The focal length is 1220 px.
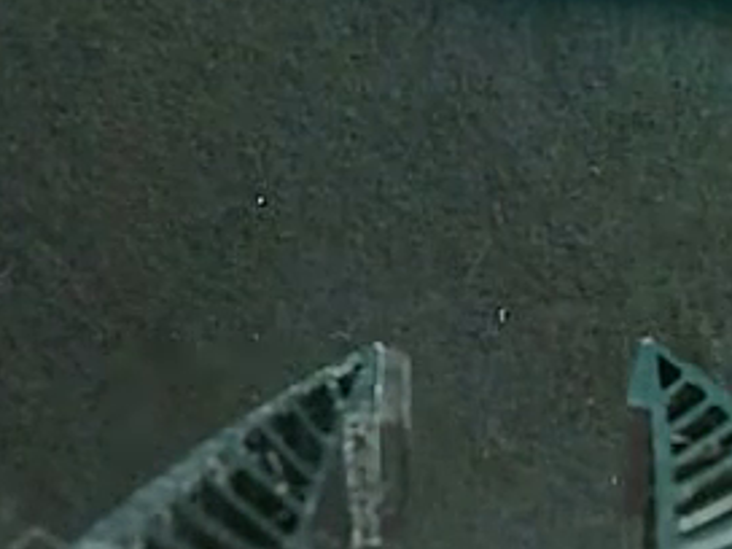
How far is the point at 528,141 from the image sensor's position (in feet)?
0.71

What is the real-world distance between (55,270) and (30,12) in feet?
0.15

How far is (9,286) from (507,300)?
0.286ft

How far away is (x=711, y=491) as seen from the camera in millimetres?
107

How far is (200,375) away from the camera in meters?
0.22

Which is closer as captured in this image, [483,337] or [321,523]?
[321,523]

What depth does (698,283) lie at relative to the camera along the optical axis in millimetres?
222

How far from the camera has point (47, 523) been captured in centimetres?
22.2

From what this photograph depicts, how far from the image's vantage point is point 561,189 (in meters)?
0.22

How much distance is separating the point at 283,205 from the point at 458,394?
0.05 meters

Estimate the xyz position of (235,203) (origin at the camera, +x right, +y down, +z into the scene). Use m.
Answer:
(-0.023, -0.013, 0.216)

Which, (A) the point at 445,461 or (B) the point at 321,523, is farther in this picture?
(A) the point at 445,461

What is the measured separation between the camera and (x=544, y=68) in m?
0.22

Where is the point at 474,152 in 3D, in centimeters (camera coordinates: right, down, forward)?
(2.0, -2.2, 21.7)

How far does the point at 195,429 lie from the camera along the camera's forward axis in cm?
22.1

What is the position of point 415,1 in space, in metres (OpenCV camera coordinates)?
(0.009, -0.048, 0.214)

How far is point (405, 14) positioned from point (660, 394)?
111mm

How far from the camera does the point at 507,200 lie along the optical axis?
0.22 m

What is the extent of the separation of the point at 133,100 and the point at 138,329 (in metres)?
0.04
